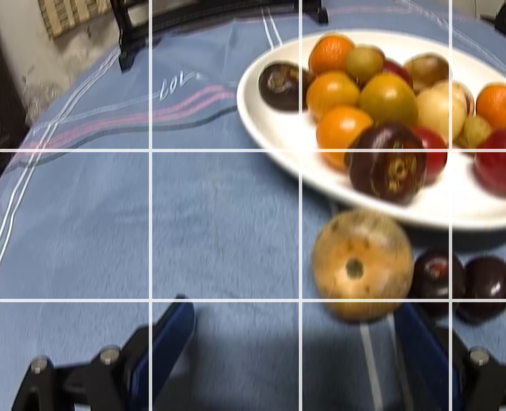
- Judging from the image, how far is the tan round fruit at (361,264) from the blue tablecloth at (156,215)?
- 13 cm
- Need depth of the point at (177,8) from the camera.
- 40 cm
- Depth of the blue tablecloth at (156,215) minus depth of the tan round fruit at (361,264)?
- 7 cm
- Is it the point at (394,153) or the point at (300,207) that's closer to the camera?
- The point at (394,153)
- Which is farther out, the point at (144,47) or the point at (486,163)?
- The point at (144,47)
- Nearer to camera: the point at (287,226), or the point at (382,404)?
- The point at (382,404)
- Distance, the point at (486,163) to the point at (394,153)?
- 7 cm
